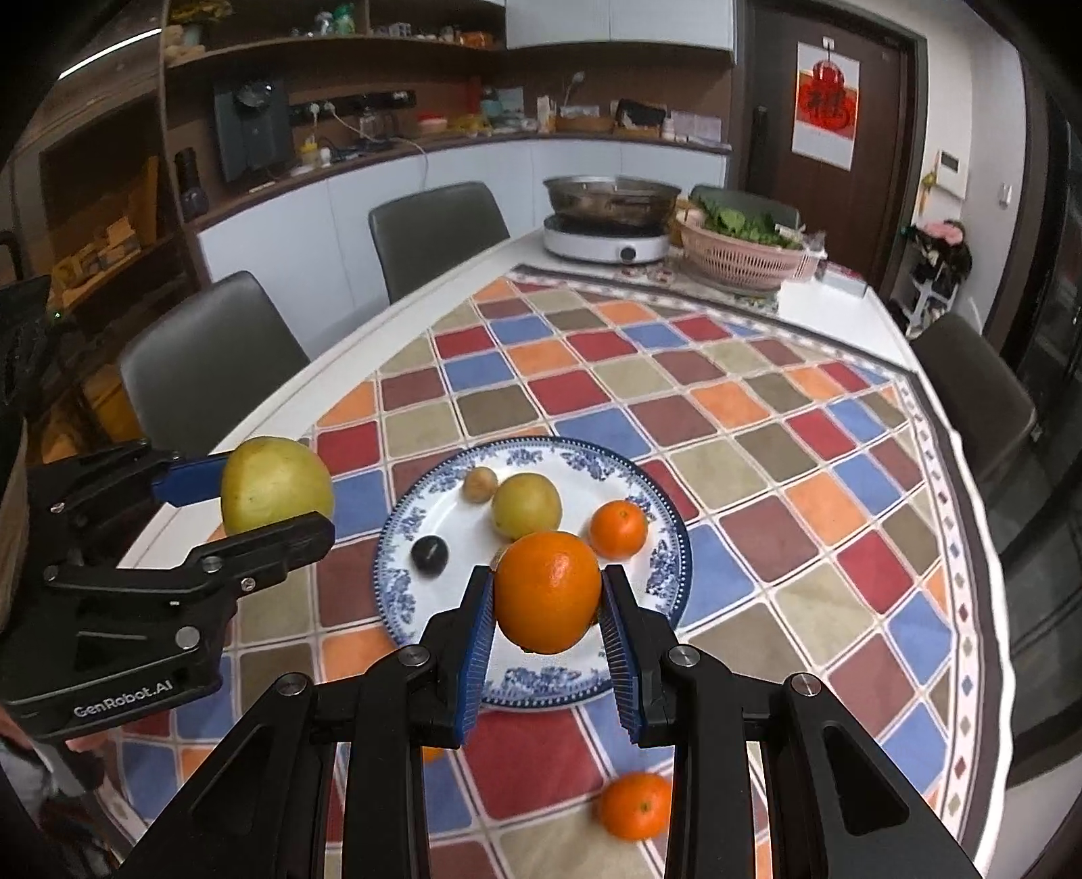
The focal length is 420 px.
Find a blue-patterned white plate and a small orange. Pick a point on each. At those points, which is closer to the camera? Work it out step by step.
Blue-patterned white plate: pixel (587, 474), depth ≈ 33.4 cm
Small orange: pixel (546, 584), depth ≈ 10.2 cm
Comparison: 10.2 < 33.4
Answer: small orange
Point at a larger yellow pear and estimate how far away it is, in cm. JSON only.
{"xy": [272, 477], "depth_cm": 12.2}
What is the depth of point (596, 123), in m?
1.469
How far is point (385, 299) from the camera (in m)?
1.158
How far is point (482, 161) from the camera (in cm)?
128.3
